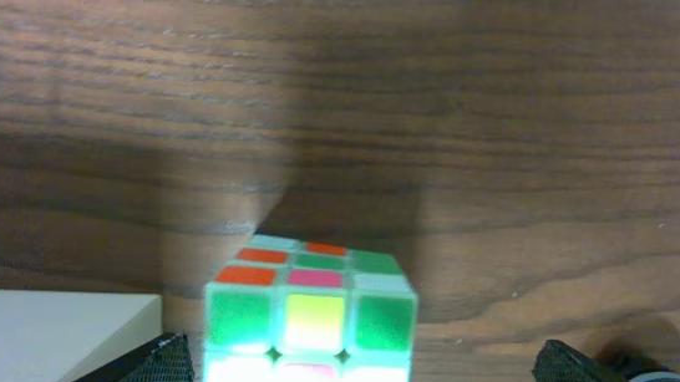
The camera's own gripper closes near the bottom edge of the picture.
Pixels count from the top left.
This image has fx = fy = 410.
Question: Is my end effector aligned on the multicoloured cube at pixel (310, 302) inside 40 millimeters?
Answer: Yes.

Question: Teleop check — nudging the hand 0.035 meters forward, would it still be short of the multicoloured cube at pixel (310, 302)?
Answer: No.

